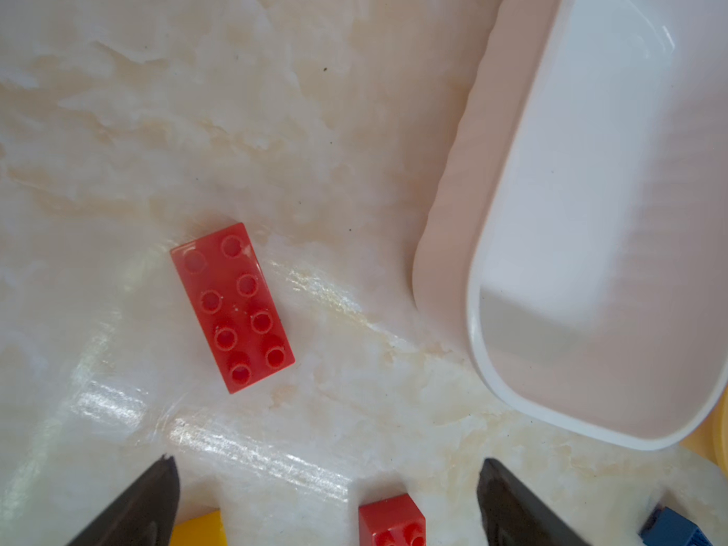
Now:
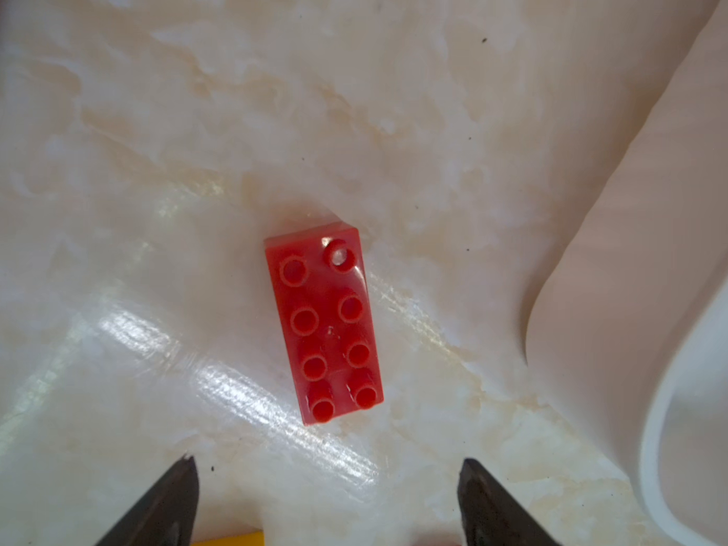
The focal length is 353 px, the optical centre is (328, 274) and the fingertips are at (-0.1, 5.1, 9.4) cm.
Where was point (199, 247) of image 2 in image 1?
[121, 262]
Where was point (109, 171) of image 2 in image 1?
[36, 213]
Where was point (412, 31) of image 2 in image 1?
[267, 71]
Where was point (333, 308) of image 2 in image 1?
[233, 287]
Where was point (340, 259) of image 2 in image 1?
[231, 247]
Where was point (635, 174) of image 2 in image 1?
[464, 144]
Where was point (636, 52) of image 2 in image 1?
[447, 59]
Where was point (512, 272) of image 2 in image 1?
[391, 242]
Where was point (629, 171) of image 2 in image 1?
[461, 144]
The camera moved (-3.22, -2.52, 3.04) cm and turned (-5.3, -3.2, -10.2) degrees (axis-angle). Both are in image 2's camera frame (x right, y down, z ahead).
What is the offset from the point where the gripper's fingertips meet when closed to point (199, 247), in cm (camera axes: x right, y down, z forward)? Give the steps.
Same point in image 1: (121, 262)
Lens distortion: small
Corrected for the turn = (121, 262) rotated by (5.3, 3.2, 10.2) degrees = (152, 196)
Parallax in y = 196 - 247 = -51 px
Pixels from centre = 196 - 274 = -78 px
Depth = (focal length · move down - pixels from centre · move ahead) / parallax = (353 · (-2.52) - (-78) · 3.04) / (-51) = (-889.56 - (-237.12)) / (-51) = -652.44 / (-51) = 12.8 cm
Right of the camera = (x - centre x) · depth / focal length = (199 - 328) · 12.8 / 353 = -4.7 cm
Down from the camera = (y - centre y) · depth / focal length = (247 - 274) · 12.8 / 353 = -1.0 cm
From the fingertips = (right, down, depth) - fingertips = (-4.7, -1.0, 12.8) - (-0.1, 5.1, 9.4) = (-4.6, -6.1, 3.4) cm
If I closed now, would that point be between the fingertips? no
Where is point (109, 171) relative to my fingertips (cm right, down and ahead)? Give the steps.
Same point in image 1: (36, 213)
Lens distortion: small
Corrected for the turn = (36, 213) rotated by (5.3, 3.2, 10.2) degrees = (78, 134)
Parallax in y = 134 - 171 = -37 px
Pixels from centre = 134 - 274 = -140 px
Depth = (focal length · move down - pixels from centre · move ahead) / parallax = (353 · (-2.52) - (-140) · 3.04) / (-37) = (-889.56 - (-425.6)) / (-37) = -463.96 / (-37) = 12.5 cm
Right of the camera ≈ -7.7 cm
Down from the camera ≈ -3.4 cm
From the fingertips = (right, down, depth) - fingertips = (-7.7, -3.4, 12.5) - (-0.1, 5.1, 9.4) = (-7.6, -8.5, 3.1) cm
If I closed now, would that point be between the fingertips? no
